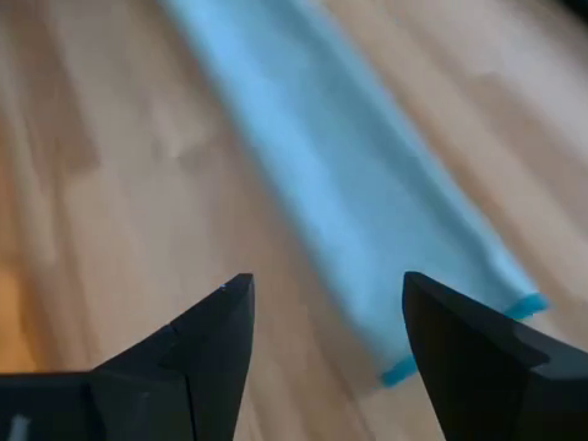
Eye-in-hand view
Query: If the goal is to get the blue hem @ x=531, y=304 farther from the photo's vertical midline, should I tap its left or right side?
Result: left
Query: Should the camera swing left or right to carry the blue hem away from the centre of the view?
Result: left
